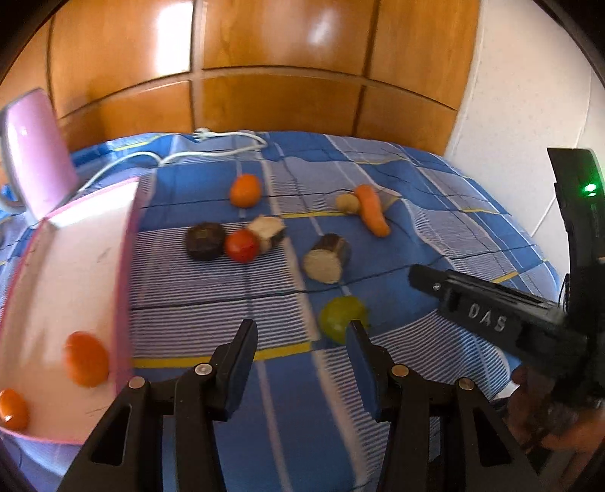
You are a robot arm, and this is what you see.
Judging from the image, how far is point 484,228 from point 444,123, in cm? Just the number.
46.7

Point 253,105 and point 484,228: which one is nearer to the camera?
point 484,228

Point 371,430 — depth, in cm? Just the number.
10.6

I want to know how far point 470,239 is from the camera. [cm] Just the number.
27.4

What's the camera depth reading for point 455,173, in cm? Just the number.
47.9

